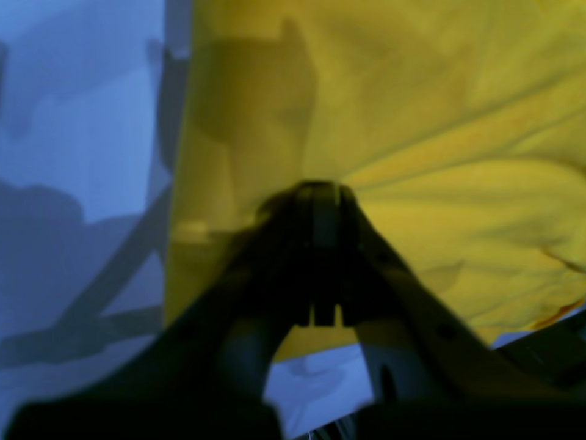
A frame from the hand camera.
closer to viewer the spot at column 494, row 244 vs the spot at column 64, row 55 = The spot at column 64, row 55.
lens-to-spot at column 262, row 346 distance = 0.075 meters.
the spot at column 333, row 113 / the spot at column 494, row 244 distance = 0.128 meters.
